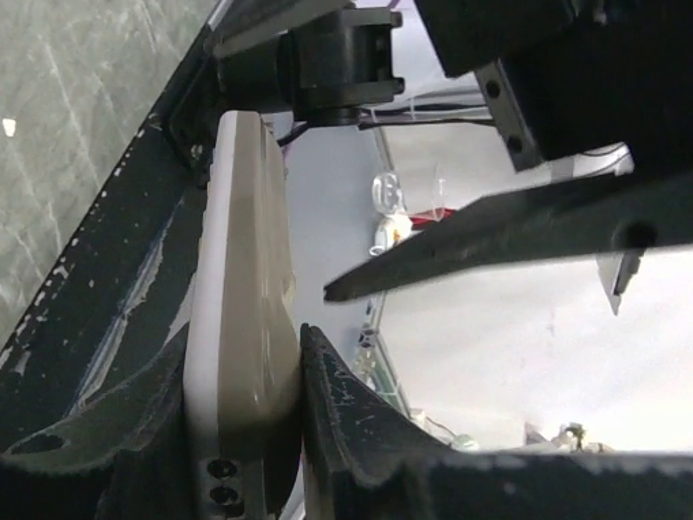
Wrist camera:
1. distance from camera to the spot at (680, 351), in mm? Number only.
1463
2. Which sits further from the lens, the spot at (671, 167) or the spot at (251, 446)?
spot at (671, 167)
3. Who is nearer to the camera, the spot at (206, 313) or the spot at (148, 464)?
spot at (148, 464)
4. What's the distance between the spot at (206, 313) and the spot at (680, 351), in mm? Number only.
1588
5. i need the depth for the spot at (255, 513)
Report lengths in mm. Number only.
108
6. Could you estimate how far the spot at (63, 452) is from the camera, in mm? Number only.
67
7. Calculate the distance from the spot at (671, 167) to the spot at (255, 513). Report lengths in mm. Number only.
125
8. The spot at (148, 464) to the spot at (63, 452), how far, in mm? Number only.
10
